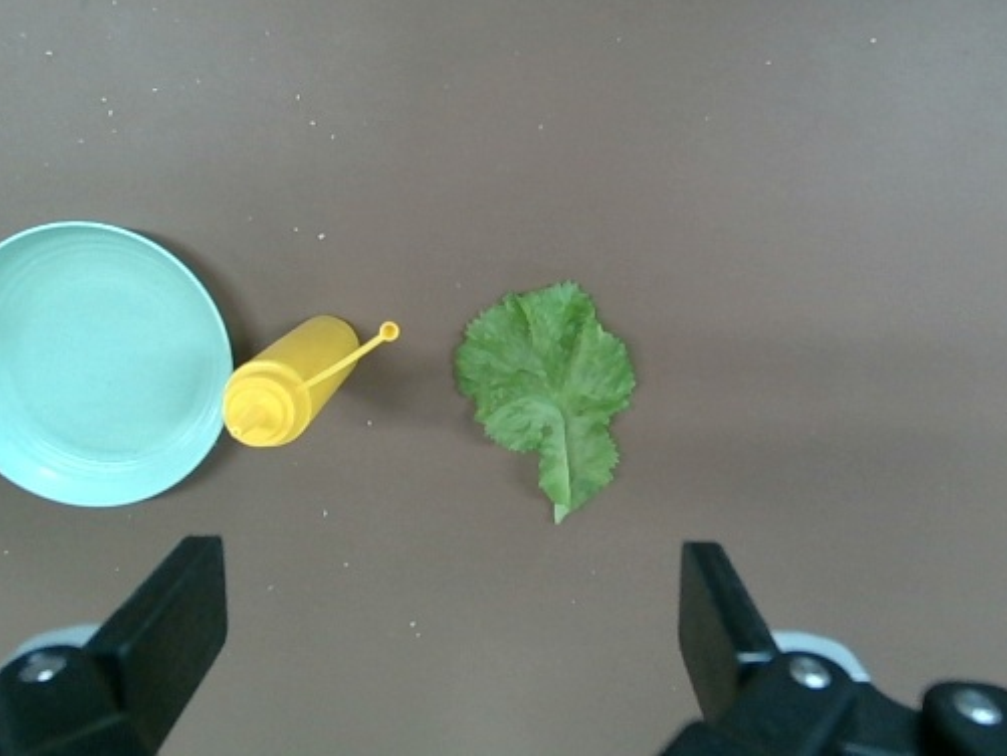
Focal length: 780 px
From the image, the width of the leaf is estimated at 0.110 m.
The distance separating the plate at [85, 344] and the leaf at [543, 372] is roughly 0.322 m.
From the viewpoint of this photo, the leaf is 0.543 m away.
